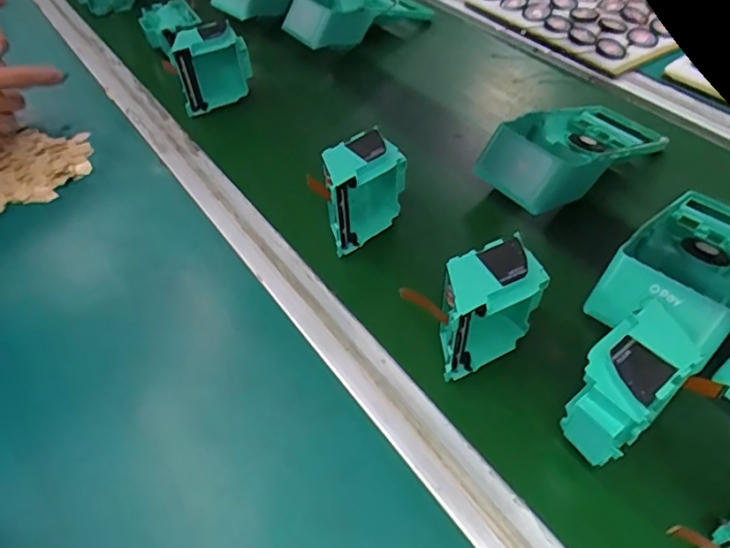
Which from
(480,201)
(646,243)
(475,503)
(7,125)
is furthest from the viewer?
(7,125)

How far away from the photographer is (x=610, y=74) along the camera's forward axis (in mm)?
606

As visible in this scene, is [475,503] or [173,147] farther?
[173,147]

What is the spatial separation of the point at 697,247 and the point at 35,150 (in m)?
0.59

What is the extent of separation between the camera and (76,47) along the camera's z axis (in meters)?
0.72

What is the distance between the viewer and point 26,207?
49.3 centimetres

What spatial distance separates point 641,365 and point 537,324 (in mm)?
106

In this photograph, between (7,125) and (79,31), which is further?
(79,31)

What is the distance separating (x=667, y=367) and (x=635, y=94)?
42.1cm

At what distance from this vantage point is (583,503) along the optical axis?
322mm

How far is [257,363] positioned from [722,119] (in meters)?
0.51

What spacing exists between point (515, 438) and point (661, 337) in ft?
0.36

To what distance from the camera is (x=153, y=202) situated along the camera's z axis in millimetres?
494

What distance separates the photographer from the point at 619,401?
10.77 inches

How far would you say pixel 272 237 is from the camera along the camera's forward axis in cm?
44.9

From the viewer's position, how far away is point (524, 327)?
0.37m

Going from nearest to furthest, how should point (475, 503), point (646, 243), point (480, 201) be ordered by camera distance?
point (475, 503)
point (646, 243)
point (480, 201)

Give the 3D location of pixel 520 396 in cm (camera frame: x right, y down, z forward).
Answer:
(10.0, 7.9, 35.3)

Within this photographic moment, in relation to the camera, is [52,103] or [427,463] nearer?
[427,463]

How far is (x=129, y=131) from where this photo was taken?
573 mm

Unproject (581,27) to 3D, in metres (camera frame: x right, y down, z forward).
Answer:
(0.253, -0.287, 0.636)

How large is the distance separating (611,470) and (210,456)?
26.3 centimetres

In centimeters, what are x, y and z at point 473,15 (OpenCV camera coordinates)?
(14.4, -34.3, 72.4)
